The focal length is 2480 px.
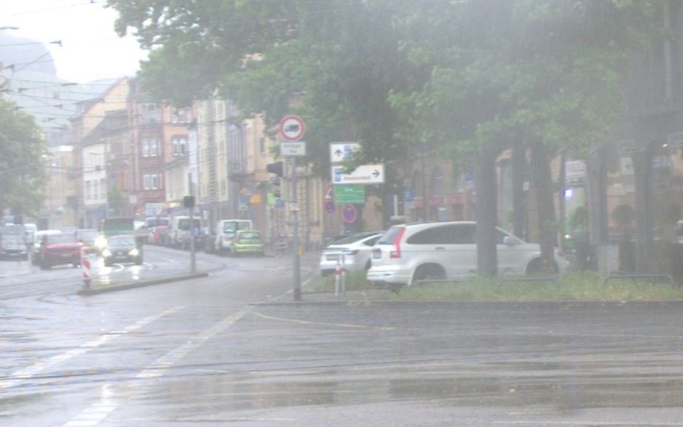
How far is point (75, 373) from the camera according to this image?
90.5 feet

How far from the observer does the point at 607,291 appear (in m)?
48.6

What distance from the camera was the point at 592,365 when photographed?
2709cm

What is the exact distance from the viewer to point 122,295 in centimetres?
6495

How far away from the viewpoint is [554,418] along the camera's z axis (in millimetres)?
19549
